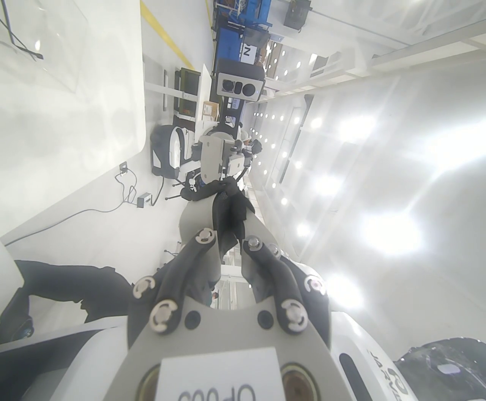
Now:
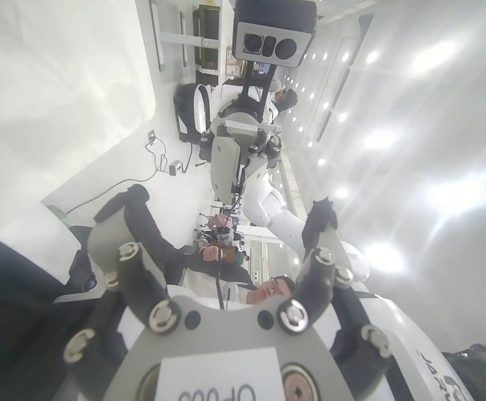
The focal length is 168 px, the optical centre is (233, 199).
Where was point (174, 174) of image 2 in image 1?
[141, 206]
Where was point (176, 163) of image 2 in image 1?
[146, 196]
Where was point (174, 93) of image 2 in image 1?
[151, 131]
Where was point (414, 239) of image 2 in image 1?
[365, 272]
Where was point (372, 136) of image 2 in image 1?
[322, 181]
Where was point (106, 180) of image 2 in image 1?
[64, 209]
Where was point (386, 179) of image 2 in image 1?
[337, 218]
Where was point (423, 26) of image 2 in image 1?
[347, 108]
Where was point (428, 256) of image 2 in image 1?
[378, 288]
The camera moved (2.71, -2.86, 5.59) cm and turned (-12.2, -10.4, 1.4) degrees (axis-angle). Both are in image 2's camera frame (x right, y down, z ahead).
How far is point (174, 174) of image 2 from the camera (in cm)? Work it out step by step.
Same point in image 1: (141, 206)
Lens distortion: small
Corrected for the turn = (141, 206) rotated by (12.2, 10.4, -1.4) degrees = (176, 172)
Disparity in x = 176 - 174 = 2 px, too small to triangulate
Depth ≈ 223.7 cm
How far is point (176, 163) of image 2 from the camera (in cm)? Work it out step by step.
Same point in image 1: (146, 196)
Lens distortion: small
Corrected for the turn = (146, 196) rotated by (12.2, 10.4, -1.4) degrees = (180, 163)
Disparity in x = 180 - 176 = 4 px, too small to triangulate
Depth ≈ 227.6 cm
